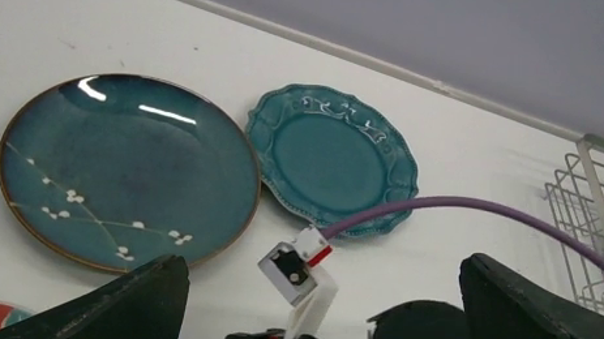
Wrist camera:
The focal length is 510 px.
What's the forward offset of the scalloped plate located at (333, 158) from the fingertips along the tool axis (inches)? 12.7 inches
